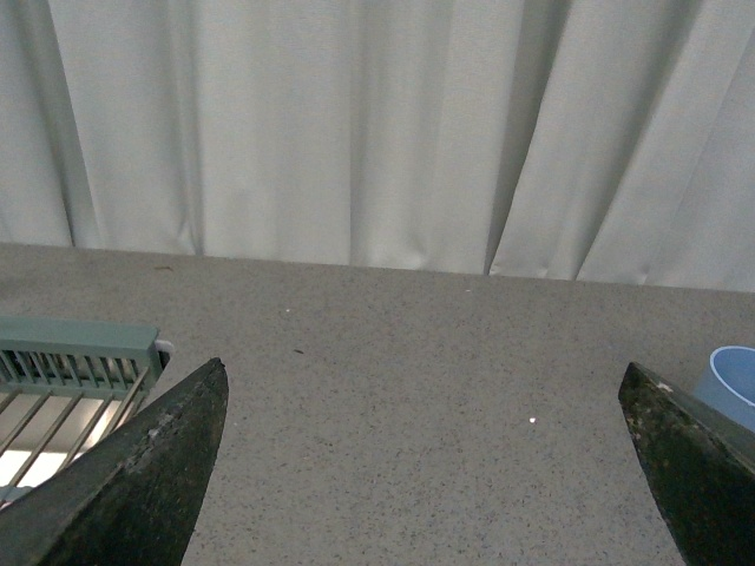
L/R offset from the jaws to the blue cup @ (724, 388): Right 26 cm.
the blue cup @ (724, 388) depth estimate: 36 cm.
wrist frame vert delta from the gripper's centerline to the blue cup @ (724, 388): Down 18 cm.
